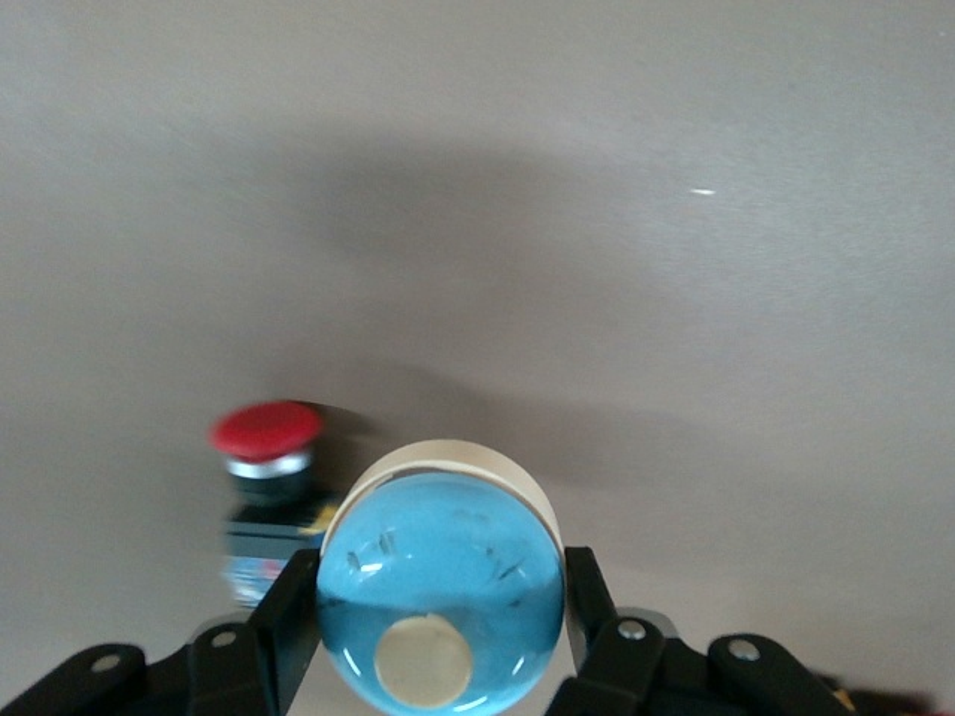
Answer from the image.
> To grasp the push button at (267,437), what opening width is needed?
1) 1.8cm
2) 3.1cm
2)
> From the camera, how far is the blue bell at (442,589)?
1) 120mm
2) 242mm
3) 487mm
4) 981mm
1)
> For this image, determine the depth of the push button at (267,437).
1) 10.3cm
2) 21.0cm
2)
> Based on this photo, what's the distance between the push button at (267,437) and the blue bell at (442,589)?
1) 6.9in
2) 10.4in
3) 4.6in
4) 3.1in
3)
